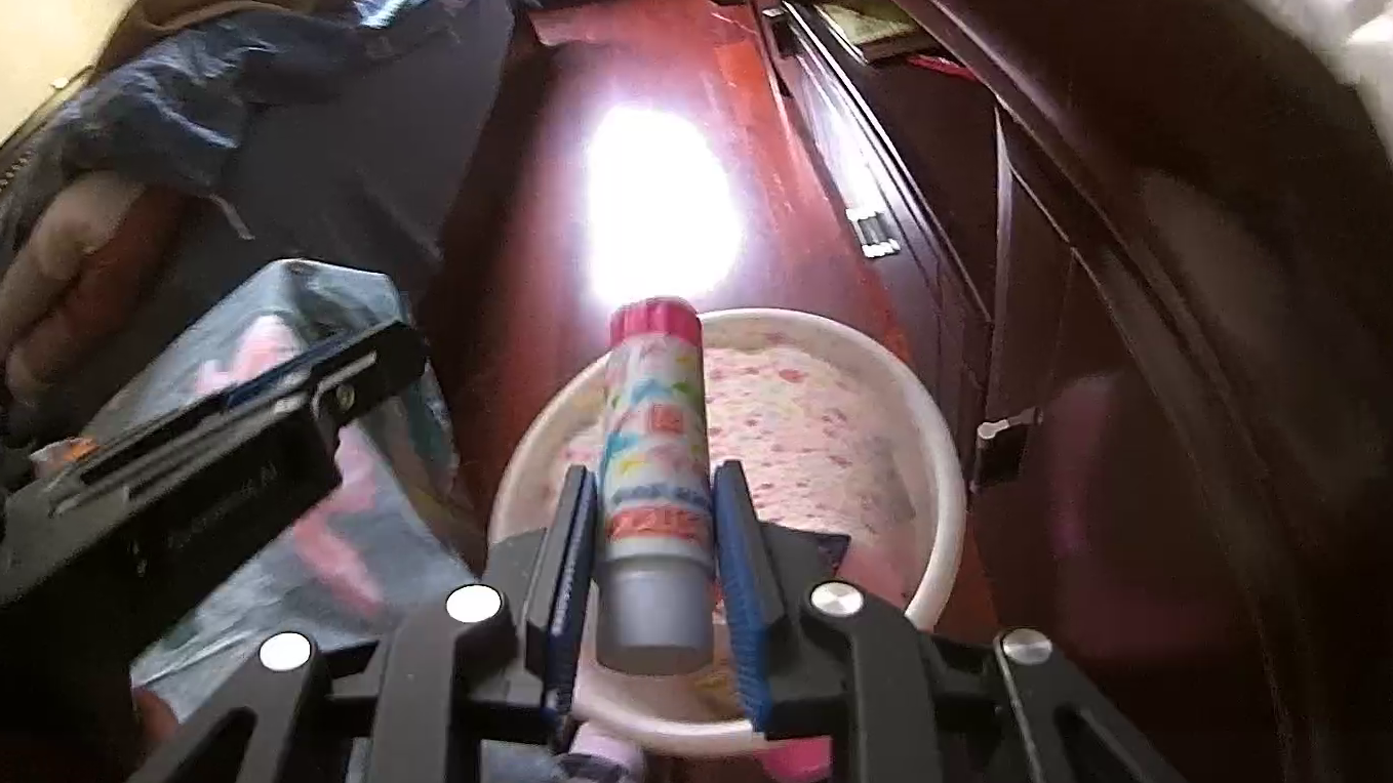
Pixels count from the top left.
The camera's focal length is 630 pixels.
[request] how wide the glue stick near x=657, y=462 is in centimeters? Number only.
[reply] 2.0
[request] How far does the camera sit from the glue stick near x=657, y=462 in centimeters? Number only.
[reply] 11.3
